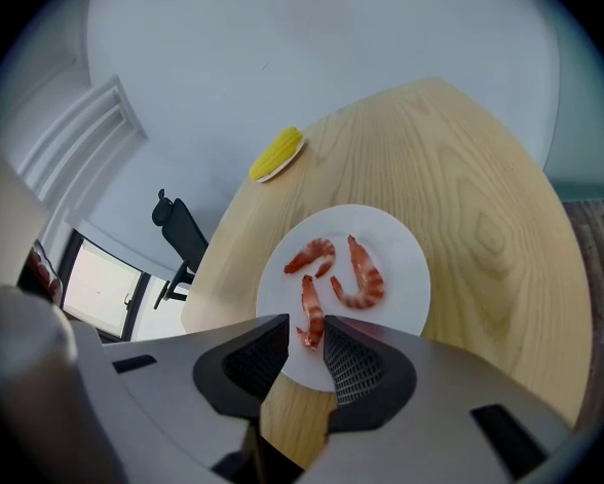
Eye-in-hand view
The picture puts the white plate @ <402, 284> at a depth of 4 inches.
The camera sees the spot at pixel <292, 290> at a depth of 6 inches.
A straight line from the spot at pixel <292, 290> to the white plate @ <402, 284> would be 4 inches long.
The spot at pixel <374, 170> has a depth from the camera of 6 inches.
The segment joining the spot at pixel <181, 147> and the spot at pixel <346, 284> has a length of 65 inches.
